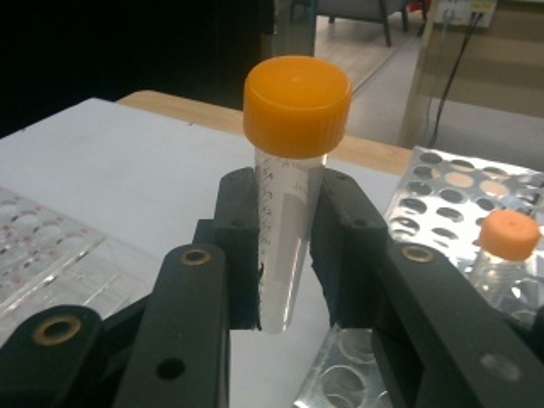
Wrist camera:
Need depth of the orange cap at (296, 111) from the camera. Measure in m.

0.061 m from the camera.

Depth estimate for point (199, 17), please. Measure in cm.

That's 130.3 cm.

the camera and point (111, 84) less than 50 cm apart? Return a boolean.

false

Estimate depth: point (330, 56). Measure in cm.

That's 301.2 cm.

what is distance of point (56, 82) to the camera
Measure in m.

Roughly 0.931 m from the viewpoint.

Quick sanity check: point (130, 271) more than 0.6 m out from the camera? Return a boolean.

false

